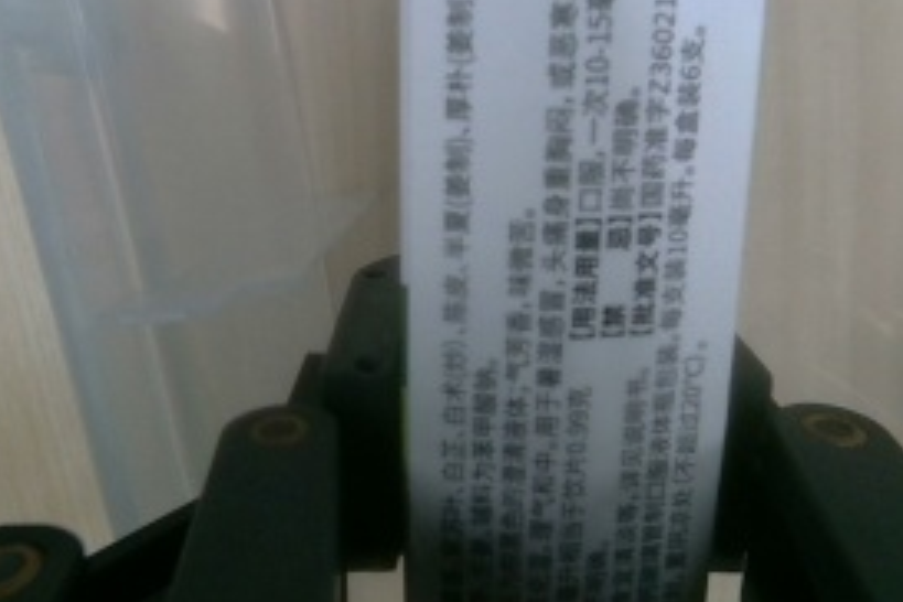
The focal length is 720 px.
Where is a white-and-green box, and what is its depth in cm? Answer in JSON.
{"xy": [580, 200], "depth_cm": 6.2}
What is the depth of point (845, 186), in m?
0.175
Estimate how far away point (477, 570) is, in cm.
7.1
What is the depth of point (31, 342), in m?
0.185
